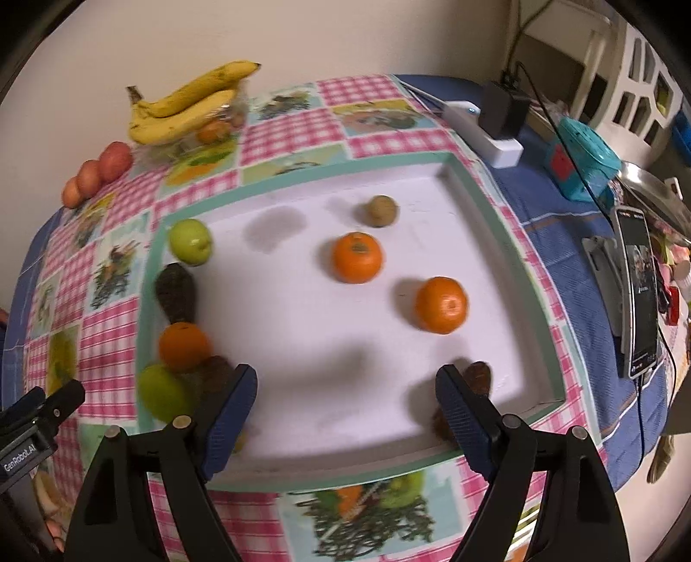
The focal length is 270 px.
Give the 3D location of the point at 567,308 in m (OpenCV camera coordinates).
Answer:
(0.194, 0.010, 0.170)

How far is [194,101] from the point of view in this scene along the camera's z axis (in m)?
0.260

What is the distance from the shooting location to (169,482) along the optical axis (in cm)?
4.4

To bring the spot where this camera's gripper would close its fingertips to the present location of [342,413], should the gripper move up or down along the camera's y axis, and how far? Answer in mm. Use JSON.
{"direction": "down", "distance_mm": 37}

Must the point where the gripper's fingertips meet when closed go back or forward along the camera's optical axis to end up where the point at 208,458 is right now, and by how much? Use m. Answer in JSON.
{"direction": "back", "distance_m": 0.069}

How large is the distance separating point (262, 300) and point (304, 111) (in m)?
0.299

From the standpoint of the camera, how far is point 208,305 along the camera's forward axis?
19.4 cm

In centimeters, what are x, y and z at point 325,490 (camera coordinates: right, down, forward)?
(-1.2, 12.4, 13.7)

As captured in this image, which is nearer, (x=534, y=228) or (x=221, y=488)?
(x=221, y=488)

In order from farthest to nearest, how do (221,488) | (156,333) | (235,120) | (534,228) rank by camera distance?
(235,120) → (534,228) → (156,333) → (221,488)

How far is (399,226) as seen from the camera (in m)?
0.209

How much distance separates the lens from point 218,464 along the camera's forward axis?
0.065m

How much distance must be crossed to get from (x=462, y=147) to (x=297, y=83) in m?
0.323

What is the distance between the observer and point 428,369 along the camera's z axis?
0.163 meters

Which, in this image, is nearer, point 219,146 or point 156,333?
point 156,333

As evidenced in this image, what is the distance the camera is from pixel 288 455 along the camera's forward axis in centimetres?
14.7

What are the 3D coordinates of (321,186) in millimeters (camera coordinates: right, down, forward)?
(-20, -100, 224)

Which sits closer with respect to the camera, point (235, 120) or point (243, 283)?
point (243, 283)

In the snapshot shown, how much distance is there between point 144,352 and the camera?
161 mm

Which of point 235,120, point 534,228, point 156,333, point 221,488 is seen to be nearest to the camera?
point 221,488

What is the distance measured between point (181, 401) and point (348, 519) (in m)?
0.133

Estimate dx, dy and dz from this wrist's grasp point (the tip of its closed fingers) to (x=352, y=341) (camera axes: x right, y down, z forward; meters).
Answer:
(0.004, -0.007, 0.046)

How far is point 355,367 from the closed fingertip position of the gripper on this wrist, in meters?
0.040

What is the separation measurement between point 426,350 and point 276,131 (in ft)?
1.010

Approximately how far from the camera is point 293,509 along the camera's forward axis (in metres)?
0.131

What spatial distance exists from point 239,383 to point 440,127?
329 mm

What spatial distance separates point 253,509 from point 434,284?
195mm
